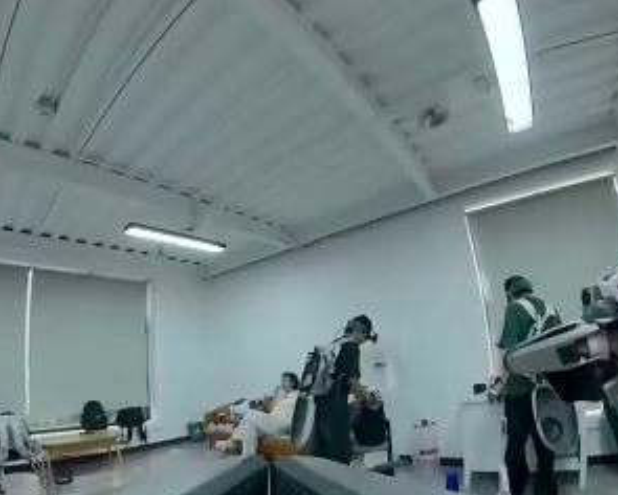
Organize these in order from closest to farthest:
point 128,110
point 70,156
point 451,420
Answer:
point 128,110
point 70,156
point 451,420

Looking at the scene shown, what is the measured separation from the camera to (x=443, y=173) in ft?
11.123

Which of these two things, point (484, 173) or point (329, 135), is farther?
point (484, 173)

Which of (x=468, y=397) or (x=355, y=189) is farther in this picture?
(x=355, y=189)

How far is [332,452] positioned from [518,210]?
120.89 inches

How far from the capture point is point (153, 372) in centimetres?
431.7

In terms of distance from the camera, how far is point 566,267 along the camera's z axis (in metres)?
2.796

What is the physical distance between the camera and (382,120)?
2.200 m

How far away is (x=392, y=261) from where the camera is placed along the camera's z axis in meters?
3.717

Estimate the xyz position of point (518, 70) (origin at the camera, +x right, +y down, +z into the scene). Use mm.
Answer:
(1190, -1034, 1575)

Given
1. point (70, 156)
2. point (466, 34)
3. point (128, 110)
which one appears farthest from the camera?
point (70, 156)

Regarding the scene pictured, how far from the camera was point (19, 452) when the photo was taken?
5.604 ft

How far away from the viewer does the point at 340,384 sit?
7.802 feet

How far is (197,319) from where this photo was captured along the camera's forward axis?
5.244m

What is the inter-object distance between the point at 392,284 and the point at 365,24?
2.691 metres

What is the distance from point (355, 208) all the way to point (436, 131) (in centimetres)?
147.5

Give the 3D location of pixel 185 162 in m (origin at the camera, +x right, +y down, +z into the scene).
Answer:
(-1.074, -0.775, 2.669)

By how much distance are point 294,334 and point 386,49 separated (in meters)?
3.472

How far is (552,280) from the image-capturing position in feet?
9.341

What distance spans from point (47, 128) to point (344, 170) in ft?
8.532

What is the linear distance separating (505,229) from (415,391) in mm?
2001

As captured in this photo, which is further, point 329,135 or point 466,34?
point 329,135

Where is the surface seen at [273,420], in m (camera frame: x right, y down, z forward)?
(-0.407, 2.081, 3.426)
